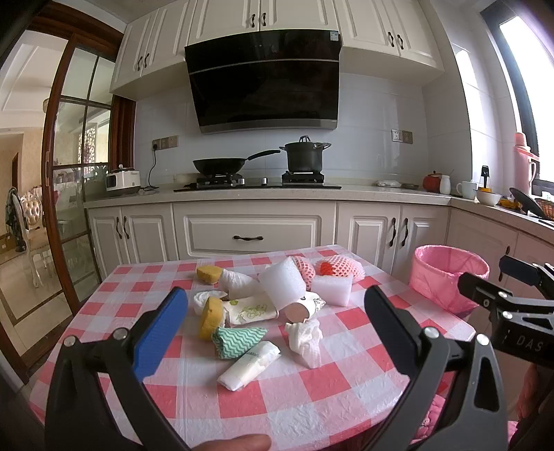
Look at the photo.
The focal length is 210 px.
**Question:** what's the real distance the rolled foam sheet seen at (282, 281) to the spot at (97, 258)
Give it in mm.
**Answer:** ~1473 millimeters.

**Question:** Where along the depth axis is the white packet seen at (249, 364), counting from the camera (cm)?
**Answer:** ~23.7 centimeters.

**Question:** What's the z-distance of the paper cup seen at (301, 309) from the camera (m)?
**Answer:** ~0.346 meters.

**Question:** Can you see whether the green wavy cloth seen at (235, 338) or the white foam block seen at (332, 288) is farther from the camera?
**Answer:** The white foam block.

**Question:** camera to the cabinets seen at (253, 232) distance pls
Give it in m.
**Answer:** ~0.917 meters.

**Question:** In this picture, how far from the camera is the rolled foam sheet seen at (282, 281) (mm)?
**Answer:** ~336 millimeters.

